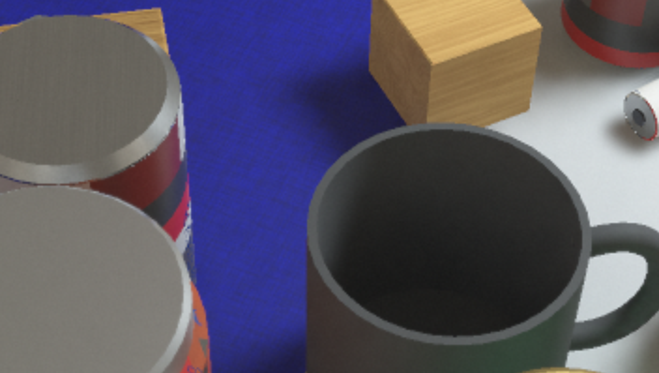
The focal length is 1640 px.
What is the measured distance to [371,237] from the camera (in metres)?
0.573

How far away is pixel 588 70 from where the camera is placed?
68.8 cm

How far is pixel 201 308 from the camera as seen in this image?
45.7 centimetres

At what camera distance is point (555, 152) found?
658 millimetres

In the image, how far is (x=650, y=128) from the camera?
2.145 feet

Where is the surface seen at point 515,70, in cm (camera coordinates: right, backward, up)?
(7.4, -64.7, 4.6)

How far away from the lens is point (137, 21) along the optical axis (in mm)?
640

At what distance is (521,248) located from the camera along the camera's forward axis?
1.864ft

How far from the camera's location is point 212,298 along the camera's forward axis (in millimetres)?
608

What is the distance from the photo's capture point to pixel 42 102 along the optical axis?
1.708 feet
